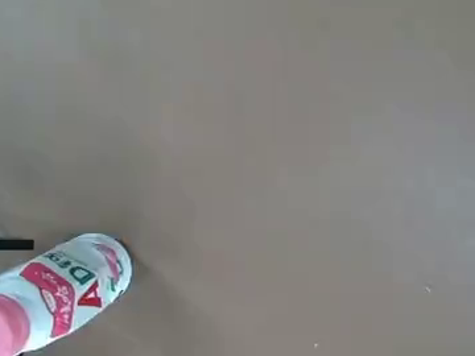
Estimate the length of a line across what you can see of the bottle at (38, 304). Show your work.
Real size ≈ 5.3 cm
Edges: (19, 265), (56, 339)
Apparent size = sqrt((56 - 19)^2 + (339 - 265)^2) = 83 px
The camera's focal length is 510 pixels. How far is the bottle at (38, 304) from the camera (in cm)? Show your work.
Depth = focal length * real size / apparent size = 510 * 5.3 / 83 = 32.6 cm
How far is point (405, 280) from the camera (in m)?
0.470
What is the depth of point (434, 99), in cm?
44.9
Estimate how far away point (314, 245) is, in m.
0.467
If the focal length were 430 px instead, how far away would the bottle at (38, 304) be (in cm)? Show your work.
Depth = focal length * real size / apparent size = 430 * 5.3 / 83 = 27.5 cm
